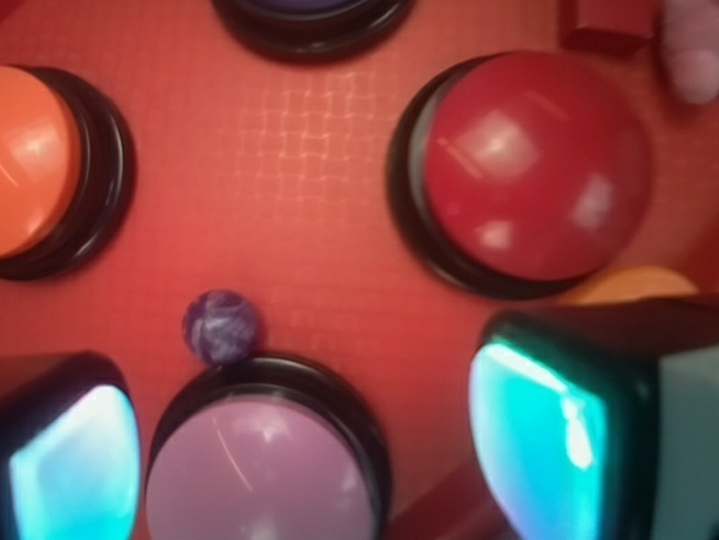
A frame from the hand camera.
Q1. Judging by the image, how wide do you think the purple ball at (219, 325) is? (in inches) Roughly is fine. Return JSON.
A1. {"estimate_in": 1}

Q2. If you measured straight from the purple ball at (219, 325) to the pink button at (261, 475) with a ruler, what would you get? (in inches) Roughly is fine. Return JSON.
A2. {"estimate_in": 2}

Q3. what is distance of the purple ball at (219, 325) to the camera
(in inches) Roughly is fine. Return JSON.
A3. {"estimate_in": 6}

